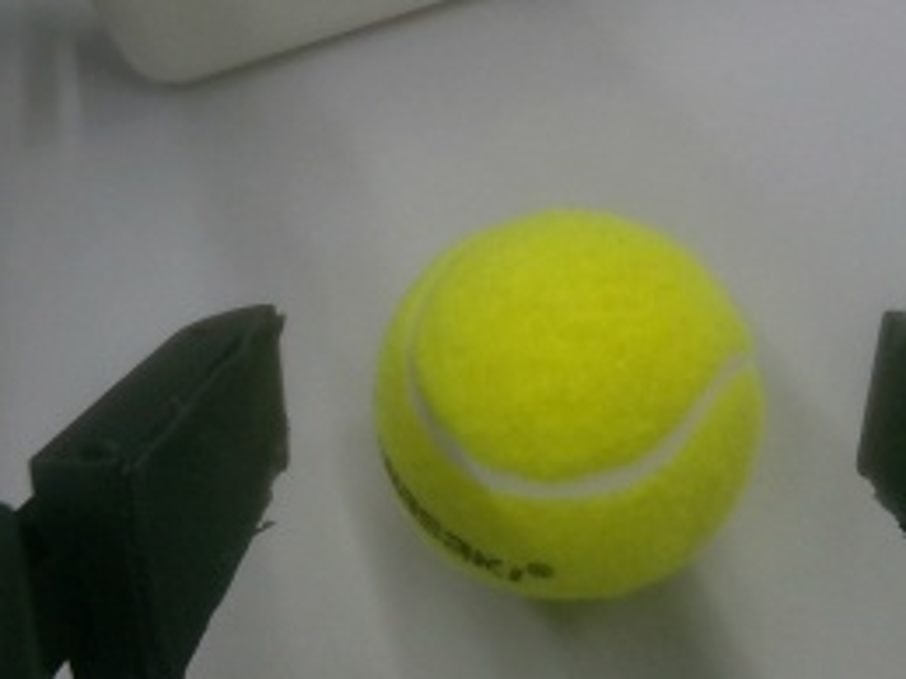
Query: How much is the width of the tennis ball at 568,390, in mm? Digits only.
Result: 59
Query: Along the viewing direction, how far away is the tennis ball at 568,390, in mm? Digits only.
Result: 105
